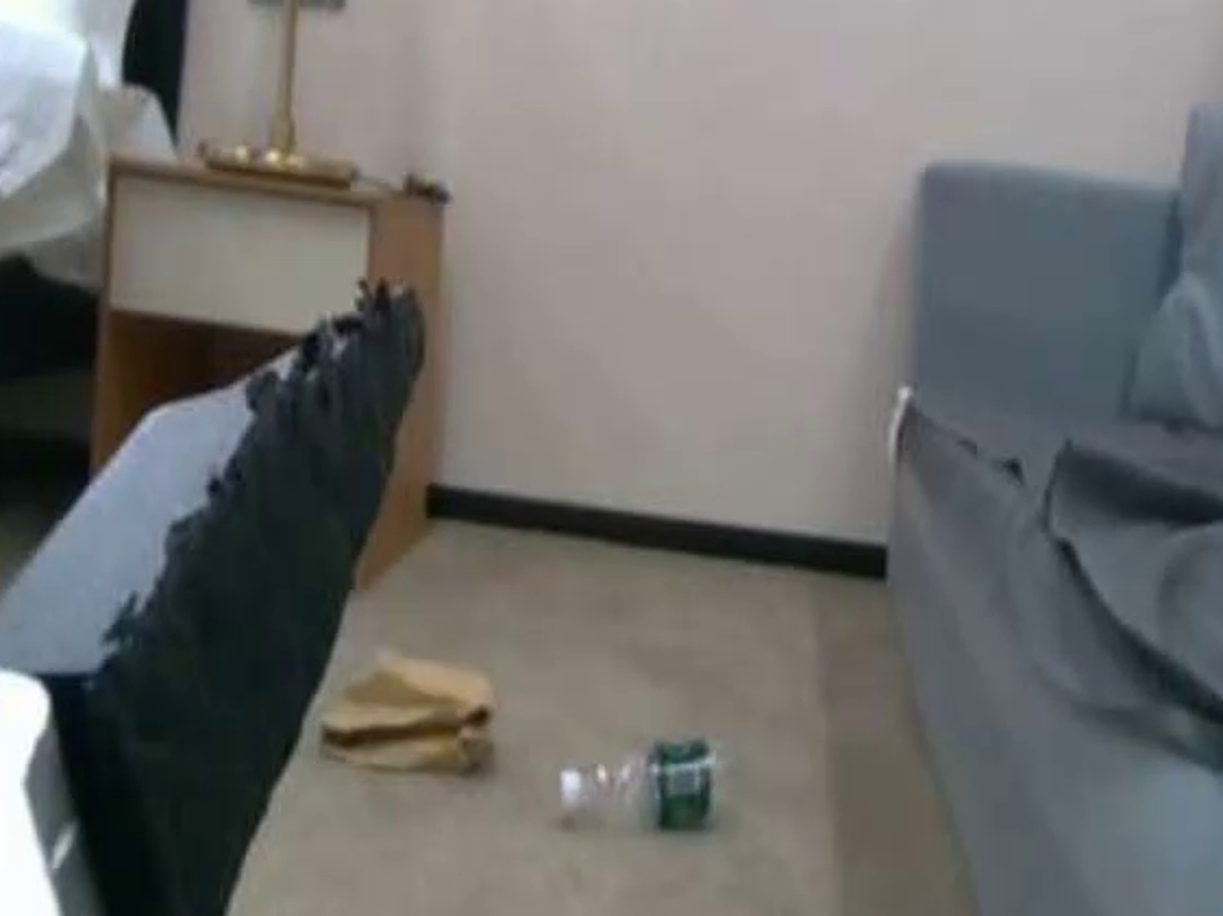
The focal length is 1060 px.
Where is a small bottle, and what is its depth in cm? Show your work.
Position in the image: (662, 788)
Edges: (560, 785), (712, 785)
Size in pixels = 712 − 560 = 152 px
Actual size ≈ 15.1 cm
Depth = focal length × actual size ÷ size in pixels = 1060 × 15.1 ÷ 152 = 105.3 cm
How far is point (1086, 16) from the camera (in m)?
1.88
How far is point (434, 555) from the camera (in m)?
1.71
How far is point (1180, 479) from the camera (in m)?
0.89
